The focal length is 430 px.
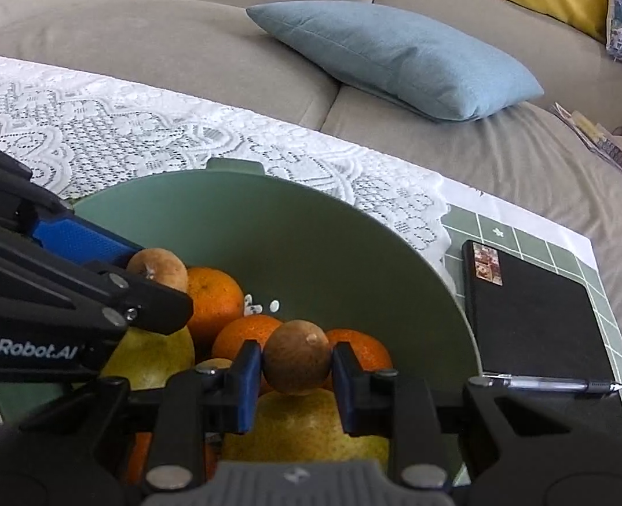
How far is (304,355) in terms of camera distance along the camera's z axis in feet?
0.47

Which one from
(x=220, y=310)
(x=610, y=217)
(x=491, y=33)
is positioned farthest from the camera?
(x=491, y=33)

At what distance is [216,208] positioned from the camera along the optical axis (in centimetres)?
23.3

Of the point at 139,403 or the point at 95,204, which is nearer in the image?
the point at 139,403

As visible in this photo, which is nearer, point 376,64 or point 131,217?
point 131,217

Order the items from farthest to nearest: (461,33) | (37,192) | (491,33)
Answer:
(491,33) > (461,33) > (37,192)

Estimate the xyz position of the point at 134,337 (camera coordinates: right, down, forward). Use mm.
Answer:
(-73, 35, 167)

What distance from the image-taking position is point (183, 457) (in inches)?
2.39

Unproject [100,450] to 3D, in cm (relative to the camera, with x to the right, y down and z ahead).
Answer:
(-3.5, 3.3, 6.1)

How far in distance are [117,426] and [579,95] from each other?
134.8 cm

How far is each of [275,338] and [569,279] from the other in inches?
13.74

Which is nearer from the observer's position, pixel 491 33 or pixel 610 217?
pixel 610 217

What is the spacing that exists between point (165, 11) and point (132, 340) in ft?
2.79

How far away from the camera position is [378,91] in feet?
2.11

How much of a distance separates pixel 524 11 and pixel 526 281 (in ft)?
3.37

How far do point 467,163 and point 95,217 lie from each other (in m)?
0.50

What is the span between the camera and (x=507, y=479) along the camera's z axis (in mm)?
53

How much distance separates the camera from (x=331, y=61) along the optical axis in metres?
0.65

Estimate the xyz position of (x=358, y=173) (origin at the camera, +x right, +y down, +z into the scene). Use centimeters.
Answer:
(4.9, -8.2, 44.3)

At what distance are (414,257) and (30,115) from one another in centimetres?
42.6

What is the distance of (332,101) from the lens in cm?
66.5

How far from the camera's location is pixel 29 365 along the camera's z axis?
0.08 meters

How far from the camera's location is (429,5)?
3.311 ft
